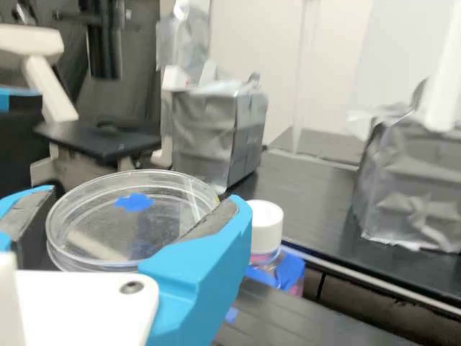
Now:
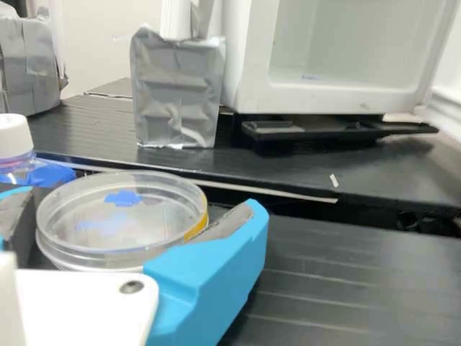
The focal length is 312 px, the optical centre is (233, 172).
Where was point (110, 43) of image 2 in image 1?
[270, 87]
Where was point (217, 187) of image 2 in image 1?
out of view
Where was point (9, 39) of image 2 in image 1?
[242, 113]
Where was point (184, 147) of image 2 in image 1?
[421, 248]
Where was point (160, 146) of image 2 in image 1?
[393, 244]
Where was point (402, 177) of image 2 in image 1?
out of view
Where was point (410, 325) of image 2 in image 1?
out of view
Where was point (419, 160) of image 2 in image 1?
out of view
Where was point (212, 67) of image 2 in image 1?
out of view
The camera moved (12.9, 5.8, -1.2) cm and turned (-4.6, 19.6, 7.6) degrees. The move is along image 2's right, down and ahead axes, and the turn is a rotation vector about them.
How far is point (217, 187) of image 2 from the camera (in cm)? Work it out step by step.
Same point in image 1: out of view, so can't triangulate
Depth ≈ 30.7 cm
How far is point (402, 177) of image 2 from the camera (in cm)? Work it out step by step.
Same point in image 1: out of view, so can't triangulate
Depth ≈ 34.0 cm
